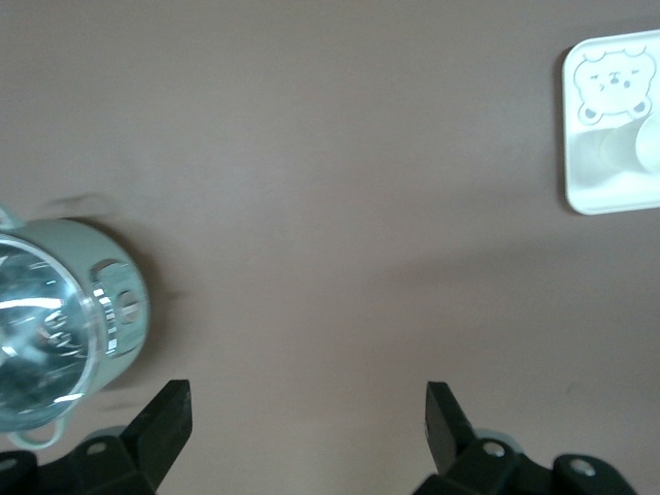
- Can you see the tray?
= yes
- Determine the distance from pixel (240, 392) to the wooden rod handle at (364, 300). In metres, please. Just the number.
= can't see any wooden rod handle
